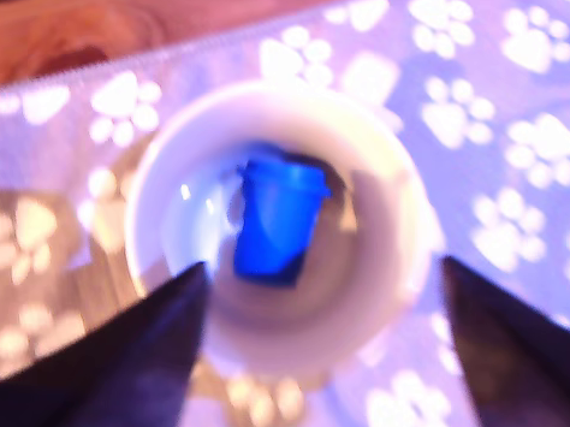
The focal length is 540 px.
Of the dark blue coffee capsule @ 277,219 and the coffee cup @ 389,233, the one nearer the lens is the coffee cup.
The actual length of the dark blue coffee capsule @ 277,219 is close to 46 millimetres.
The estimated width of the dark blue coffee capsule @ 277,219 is 26 millimetres.
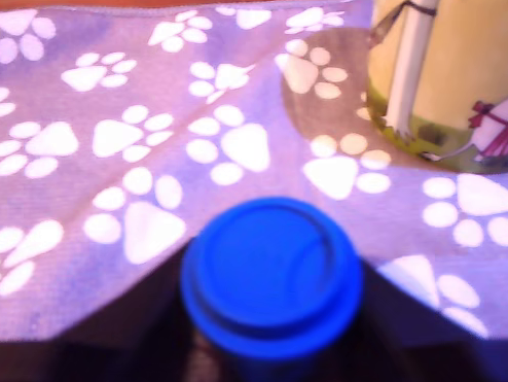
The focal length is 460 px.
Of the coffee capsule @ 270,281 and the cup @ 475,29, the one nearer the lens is the coffee capsule.
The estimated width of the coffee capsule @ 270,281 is 34 millimetres.
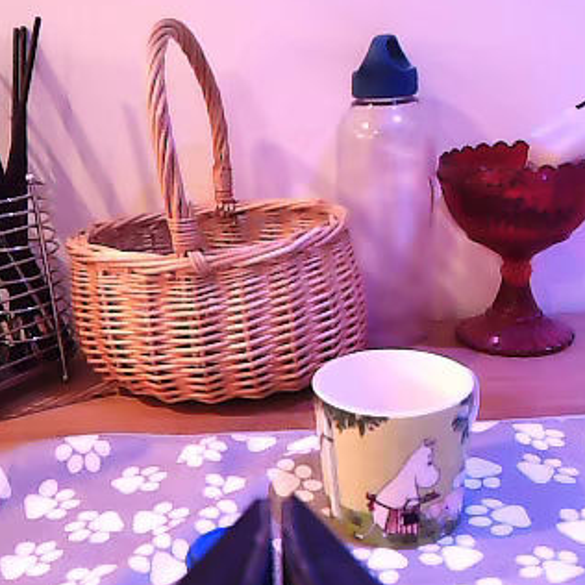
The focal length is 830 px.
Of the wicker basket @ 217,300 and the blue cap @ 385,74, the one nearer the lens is the wicker basket.
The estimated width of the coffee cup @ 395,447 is 70 millimetres.
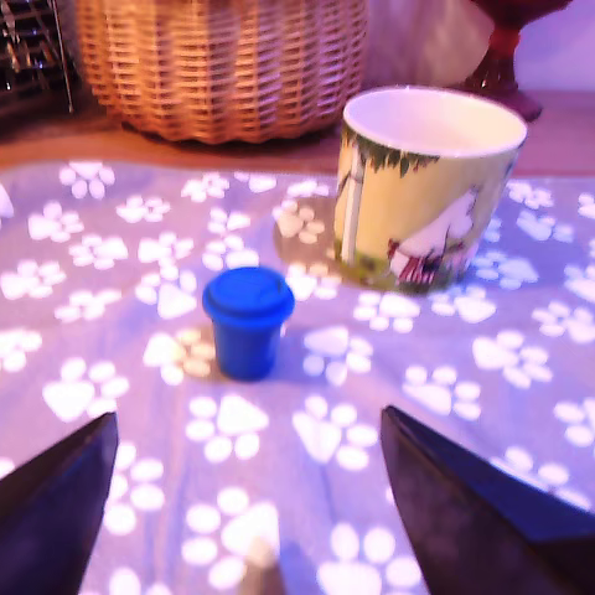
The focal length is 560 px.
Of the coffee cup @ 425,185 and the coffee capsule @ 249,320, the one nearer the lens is the coffee capsule.
